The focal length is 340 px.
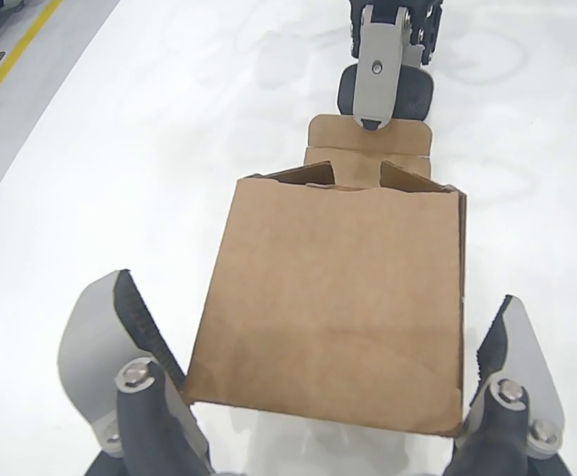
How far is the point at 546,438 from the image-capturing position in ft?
0.22

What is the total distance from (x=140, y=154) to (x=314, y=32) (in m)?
0.17

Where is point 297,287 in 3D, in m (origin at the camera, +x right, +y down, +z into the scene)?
(0.003, 0.016, 0.109)

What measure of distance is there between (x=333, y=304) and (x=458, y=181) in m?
0.15

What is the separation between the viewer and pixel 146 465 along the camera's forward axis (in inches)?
2.47

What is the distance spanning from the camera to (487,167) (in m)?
0.21

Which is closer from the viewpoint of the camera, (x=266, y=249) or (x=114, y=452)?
(x=114, y=452)

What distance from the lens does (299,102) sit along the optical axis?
0.866ft

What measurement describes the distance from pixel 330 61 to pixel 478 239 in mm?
183

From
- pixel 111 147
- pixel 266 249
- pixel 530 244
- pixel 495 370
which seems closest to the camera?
pixel 495 370

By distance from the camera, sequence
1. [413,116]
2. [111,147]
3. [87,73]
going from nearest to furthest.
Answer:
[413,116], [111,147], [87,73]

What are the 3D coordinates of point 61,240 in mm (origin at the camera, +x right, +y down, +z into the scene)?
(-155, 2, 246)

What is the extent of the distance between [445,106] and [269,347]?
0.717 ft

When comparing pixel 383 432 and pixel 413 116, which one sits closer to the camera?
pixel 383 432

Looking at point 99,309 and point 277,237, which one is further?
point 277,237

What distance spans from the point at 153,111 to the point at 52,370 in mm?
200

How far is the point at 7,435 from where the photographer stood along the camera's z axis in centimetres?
18.6

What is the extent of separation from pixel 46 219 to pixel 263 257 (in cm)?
21.7

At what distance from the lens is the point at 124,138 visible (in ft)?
0.93

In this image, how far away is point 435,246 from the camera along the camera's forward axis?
108mm

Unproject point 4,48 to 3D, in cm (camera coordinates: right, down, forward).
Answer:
(-140.6, -94.0, 182.7)

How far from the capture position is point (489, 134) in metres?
0.22

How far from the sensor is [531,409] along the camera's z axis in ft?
0.23
